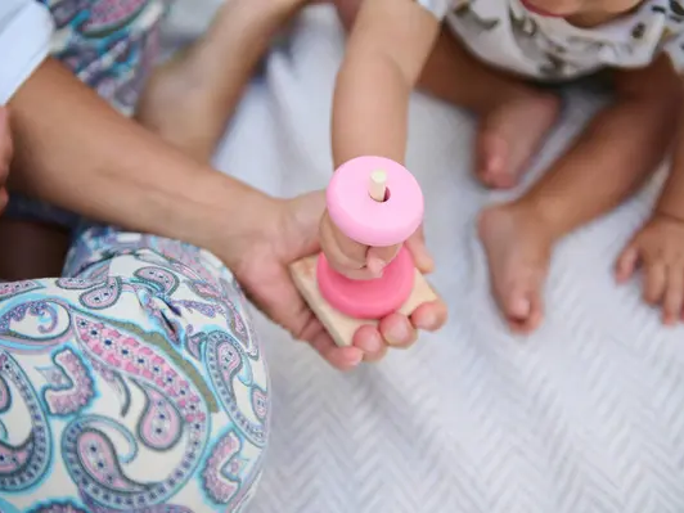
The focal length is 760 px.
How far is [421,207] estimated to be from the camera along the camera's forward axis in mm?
427

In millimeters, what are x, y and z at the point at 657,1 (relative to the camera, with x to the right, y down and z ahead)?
(249, -200, 596)

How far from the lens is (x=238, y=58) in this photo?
726 millimetres

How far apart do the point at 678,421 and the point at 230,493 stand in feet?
1.16

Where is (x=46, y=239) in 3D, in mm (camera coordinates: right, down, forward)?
(-245, -14, 636)

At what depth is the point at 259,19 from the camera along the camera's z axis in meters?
0.73

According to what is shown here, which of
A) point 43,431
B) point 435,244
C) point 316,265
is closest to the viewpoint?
point 43,431

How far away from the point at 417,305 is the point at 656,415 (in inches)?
8.6

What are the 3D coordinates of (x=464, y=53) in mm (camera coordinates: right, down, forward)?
(123, -203, 760)

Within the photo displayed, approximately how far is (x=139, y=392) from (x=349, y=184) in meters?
0.16

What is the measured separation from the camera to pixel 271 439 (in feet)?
1.91

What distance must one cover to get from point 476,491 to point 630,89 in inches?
16.5

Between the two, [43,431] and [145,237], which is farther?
[145,237]

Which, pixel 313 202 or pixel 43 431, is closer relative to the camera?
pixel 43 431

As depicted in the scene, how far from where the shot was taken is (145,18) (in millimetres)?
652

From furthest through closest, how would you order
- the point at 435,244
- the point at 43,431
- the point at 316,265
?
the point at 435,244, the point at 316,265, the point at 43,431

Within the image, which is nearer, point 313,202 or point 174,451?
point 174,451

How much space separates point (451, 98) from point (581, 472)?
38cm

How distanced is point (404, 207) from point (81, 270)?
0.79 ft

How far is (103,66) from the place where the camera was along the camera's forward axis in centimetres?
64

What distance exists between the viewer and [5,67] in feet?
1.80

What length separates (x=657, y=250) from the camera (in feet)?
2.16

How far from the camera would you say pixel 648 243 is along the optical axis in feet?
2.18
